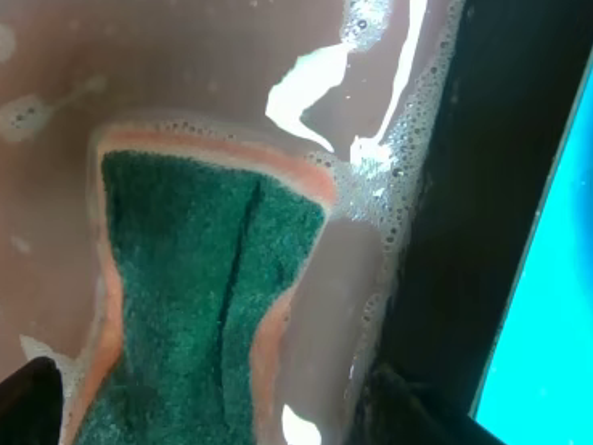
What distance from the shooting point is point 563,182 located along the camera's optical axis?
13.8cm

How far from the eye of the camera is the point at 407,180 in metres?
0.13

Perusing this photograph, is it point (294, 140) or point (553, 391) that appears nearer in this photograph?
point (294, 140)

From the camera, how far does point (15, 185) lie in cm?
11.8

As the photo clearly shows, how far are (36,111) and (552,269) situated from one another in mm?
135

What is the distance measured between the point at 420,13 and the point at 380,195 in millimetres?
43

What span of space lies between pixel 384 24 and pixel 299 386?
3.72 inches

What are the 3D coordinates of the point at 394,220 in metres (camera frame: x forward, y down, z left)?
(0.136, -0.001, -0.024)

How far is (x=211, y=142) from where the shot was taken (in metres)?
0.12

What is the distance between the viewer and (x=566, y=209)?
14.1 cm

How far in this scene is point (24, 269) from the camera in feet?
0.41

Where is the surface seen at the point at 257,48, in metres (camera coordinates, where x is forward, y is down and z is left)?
(0.119, -0.040, 0.009)

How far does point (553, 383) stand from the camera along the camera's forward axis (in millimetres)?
156

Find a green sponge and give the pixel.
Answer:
[206, 280]

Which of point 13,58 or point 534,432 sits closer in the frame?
point 13,58

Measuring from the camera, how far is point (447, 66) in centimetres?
12.8

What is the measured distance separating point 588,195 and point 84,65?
0.13 meters
